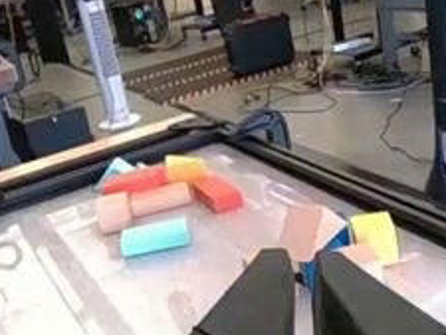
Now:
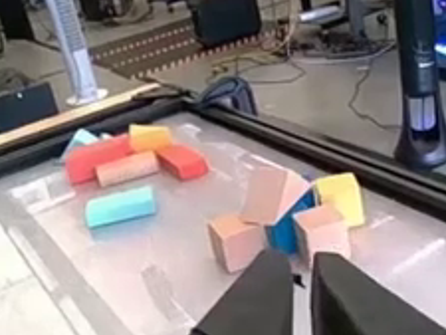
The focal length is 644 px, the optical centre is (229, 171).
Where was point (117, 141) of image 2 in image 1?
[153, 171]
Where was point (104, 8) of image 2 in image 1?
[139, 35]
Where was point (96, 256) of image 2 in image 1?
[127, 285]
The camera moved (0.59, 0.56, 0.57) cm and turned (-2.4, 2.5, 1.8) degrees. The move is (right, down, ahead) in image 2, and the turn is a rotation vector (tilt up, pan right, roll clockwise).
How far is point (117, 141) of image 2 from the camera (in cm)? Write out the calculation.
Same point in image 1: (153, 171)
Lens distortion: small
Without the rotation = (153, 171) rotated by (2.4, -2.5, -1.8) degrees = (124, 147)
Disparity in x = 124 - 117 = 7 px, too small to triangulate
Estimated depth ~ 68.7 cm
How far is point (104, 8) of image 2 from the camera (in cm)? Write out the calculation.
Same point in image 1: (139, 35)
Lens distortion: small
Without the rotation = (139, 35) rotated by (2.4, -2.5, -1.8) degrees = (104, 9)
Disparity in y = 9 - 8 = 1 px, too small to triangulate
Estimated depth ~ 470.3 cm
